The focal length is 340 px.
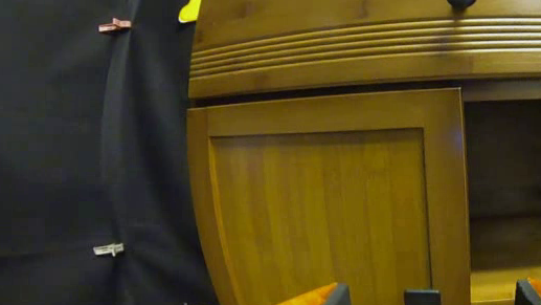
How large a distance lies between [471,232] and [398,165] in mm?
279

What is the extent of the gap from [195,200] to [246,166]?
0.081 meters

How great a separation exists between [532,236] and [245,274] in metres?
0.374

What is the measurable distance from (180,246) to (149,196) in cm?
18.1

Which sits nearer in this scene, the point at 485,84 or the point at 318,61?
the point at 485,84

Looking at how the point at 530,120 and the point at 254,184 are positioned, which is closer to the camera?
the point at 254,184

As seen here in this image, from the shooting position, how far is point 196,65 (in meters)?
0.350

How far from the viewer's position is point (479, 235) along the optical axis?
394mm

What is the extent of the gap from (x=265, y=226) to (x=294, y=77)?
16.1cm

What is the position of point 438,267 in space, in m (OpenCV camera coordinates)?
(0.132, 0.115, 0.242)

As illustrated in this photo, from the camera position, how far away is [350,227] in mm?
282

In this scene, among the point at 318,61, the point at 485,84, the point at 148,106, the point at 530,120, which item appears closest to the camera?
the point at 485,84

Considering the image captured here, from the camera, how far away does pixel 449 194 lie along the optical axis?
234 mm

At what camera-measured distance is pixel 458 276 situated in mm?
234

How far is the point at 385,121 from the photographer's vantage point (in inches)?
10.07

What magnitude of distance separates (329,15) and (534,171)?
0.464 meters

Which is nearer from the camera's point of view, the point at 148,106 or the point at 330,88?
the point at 330,88

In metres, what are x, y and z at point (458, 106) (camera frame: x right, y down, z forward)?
(0.143, -0.041, 0.225)

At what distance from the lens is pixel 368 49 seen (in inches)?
10.15

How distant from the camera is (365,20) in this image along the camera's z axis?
0.259 m

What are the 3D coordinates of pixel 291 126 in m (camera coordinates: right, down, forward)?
(0.018, -0.026, 0.297)

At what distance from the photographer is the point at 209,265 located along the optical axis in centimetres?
36.1

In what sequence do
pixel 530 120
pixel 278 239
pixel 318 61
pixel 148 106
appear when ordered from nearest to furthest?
pixel 318 61 → pixel 278 239 → pixel 530 120 → pixel 148 106
